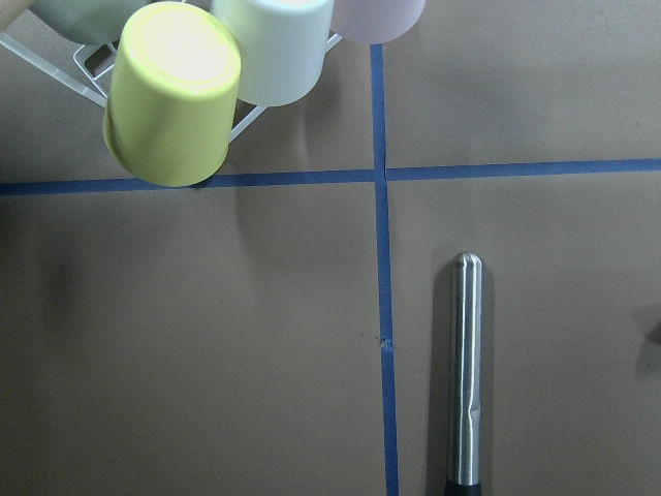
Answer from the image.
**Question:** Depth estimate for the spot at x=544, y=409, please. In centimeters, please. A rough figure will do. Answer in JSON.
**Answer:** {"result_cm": 38}

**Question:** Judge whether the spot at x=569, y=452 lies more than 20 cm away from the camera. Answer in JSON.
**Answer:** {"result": true}

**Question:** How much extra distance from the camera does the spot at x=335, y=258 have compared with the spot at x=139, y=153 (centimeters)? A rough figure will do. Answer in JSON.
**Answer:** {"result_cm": 12}

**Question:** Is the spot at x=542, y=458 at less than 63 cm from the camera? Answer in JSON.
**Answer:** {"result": true}

